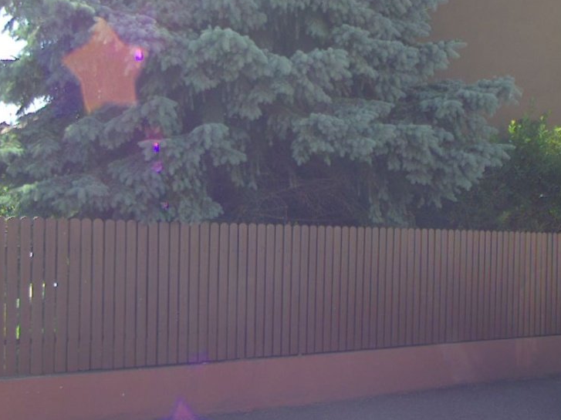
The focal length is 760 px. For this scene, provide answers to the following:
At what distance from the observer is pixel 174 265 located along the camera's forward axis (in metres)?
6.53

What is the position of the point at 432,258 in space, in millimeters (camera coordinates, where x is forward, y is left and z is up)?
(8558, -1623, -515)

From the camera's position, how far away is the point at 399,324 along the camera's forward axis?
824 cm

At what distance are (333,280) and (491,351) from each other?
2524mm

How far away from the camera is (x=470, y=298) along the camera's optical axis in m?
8.95

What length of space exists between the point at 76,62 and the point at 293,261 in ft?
8.83

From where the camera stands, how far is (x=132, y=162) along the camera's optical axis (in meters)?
6.22

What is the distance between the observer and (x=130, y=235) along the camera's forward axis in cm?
633

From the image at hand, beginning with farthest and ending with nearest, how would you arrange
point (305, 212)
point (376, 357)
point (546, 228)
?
point (546, 228) → point (305, 212) → point (376, 357)

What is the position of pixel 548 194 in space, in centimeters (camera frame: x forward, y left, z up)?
(936, -306, 16)

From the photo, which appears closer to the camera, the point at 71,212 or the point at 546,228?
the point at 71,212

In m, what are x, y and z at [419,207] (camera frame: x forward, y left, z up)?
(10.23, -1.76, 0.02)

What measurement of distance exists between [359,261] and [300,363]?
122 centimetres

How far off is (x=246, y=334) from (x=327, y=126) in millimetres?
1996

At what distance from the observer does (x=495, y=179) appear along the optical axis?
29.9 ft

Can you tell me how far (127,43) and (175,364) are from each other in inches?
106

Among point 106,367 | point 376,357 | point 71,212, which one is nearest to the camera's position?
point 106,367

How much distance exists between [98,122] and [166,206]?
0.92m

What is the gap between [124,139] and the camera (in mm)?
6700

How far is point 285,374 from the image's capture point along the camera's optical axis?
730 cm

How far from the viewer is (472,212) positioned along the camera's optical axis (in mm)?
9568

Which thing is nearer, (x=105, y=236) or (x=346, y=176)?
(x=105, y=236)
